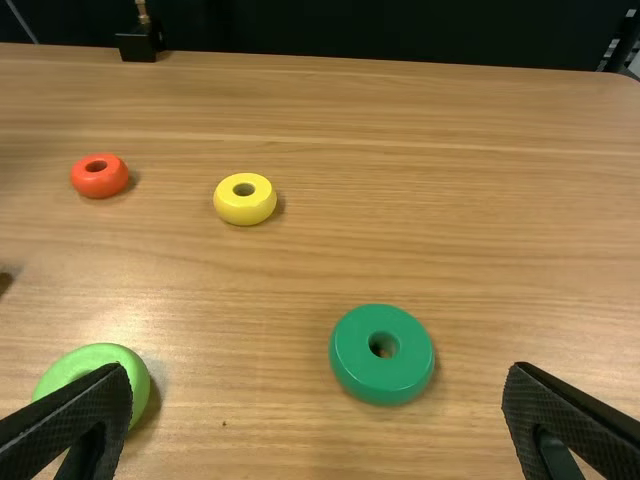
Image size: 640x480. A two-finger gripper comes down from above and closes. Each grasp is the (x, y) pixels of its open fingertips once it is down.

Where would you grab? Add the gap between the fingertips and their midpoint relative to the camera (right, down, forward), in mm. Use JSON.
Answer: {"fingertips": [[313, 336], [447, 386]], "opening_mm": 79, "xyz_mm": [36, 67, 220]}

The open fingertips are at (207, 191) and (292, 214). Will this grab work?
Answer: Yes

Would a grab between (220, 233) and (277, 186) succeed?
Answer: Yes

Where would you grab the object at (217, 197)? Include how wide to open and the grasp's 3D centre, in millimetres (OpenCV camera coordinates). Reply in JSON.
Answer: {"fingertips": [[202, 210], [289, 201]], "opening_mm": 69, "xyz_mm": [-53, -29, 310]}

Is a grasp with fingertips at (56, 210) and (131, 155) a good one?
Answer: Yes

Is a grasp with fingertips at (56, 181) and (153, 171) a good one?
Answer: Yes

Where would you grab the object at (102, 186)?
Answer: [[60, 194], [141, 170]]

